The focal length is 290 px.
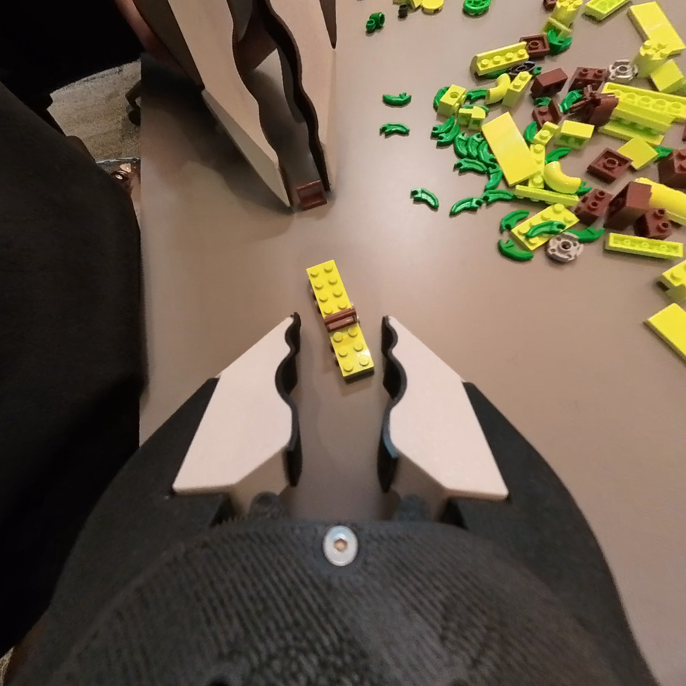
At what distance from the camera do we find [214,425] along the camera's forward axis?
0.251 ft

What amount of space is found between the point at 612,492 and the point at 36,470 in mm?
253

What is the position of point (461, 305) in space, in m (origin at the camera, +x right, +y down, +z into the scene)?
(0.064, -0.020, 0.156)

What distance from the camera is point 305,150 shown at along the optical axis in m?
0.200

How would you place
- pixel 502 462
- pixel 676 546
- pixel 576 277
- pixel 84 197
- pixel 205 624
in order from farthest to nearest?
pixel 84 197 → pixel 576 277 → pixel 676 546 → pixel 502 462 → pixel 205 624

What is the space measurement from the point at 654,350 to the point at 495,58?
0.673ft

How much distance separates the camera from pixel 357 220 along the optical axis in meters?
0.179

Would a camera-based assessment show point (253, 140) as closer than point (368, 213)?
Yes

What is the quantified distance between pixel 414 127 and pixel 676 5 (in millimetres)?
200

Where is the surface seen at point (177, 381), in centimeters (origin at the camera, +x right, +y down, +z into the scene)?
(-9.1, 2.1, 16.1)

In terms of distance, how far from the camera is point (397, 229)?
0.174 m

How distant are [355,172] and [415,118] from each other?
5.8cm

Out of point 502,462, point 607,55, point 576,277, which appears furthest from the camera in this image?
point 607,55

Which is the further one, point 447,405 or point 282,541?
point 447,405

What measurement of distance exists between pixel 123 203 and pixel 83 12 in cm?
16.5

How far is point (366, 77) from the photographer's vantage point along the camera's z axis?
213mm

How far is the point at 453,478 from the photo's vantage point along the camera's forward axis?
0.064m

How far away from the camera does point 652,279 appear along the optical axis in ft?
0.487

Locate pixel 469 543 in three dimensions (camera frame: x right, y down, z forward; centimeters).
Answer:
(2.2, 3.4, 5.0)

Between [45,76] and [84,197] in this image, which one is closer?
[84,197]

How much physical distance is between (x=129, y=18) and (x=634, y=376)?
32.1 cm

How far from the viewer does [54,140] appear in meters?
0.173

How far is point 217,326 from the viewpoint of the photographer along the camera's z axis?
0.169m
